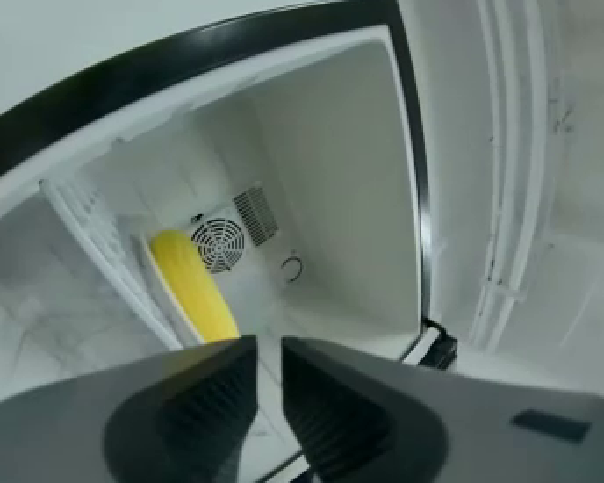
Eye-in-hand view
camera range to pixel 327,86: 21.7 centimeters
camera depth of pixel 92,359: 29.1 centimeters
deeper of pixel 273,134 and pixel 113,223: pixel 273,134
